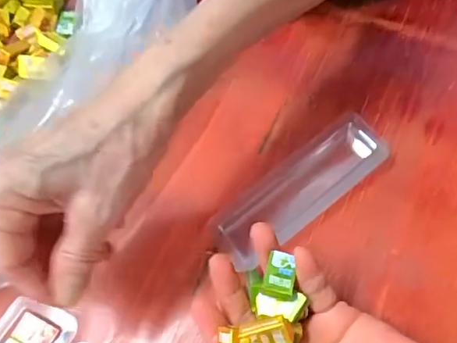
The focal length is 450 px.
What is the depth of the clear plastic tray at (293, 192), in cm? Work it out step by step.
Opposite edges: (222, 251), (371, 129)
True size: about 13.6 cm
Size in pixels = sqrt((371 - 222)^2 + (251 - 129)^2) = 193 px
Distance from the camera = focal length * true size / size in pixels = 450 * 13.6 / 193 = 31.7 cm
